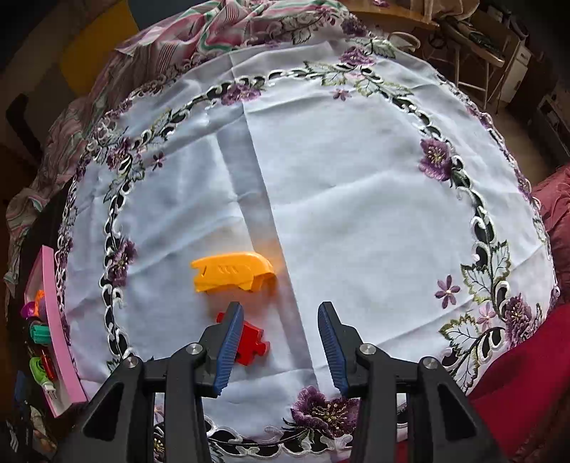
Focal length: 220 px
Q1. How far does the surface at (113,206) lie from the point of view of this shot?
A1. 0.246 m

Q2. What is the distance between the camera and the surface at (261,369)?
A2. 0.161 m

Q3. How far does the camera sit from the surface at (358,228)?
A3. 0.182 m

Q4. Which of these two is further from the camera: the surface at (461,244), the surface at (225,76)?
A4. The surface at (225,76)

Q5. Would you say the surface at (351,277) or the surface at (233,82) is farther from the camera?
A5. The surface at (233,82)

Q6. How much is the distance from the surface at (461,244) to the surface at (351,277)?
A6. 0.122 m

